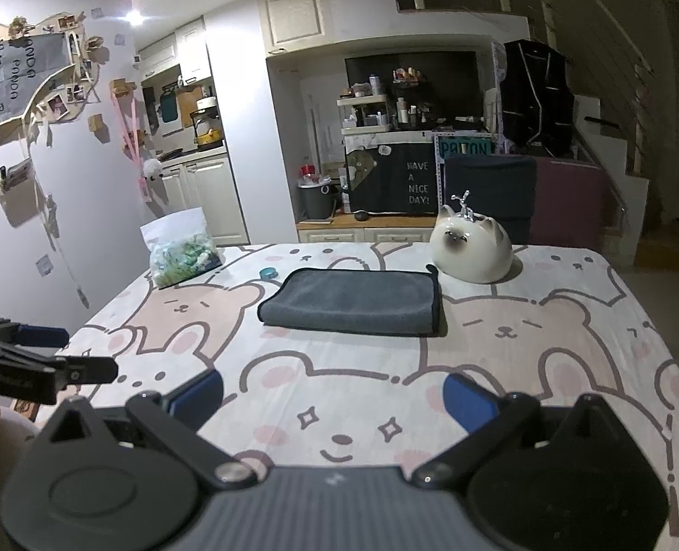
- The point at [487, 165] — depth? Round it. Write numbers in words.
- One hundred nineteen centimetres
- Depth estimate for the point at [293, 391], please. Round it. Write numbers in words.
- Forty-four centimetres
- the depth at the point at [143, 258]? Round it. Write numbers in words.
- One hundred twenty-one centimetres
- Tell me the distance between the point at [573, 294] and the point at [539, 394]. Round it. Write numbers in words.
- Twenty-seven centimetres
- what is distance of the point at [573, 294] to the camera
Round it. Write numbers in words.
- Fifty-three centimetres
- What depth would a depth sensor at the camera report for the point at [530, 203]? Round it. Write numbers in words.
- One hundred twenty-two centimetres
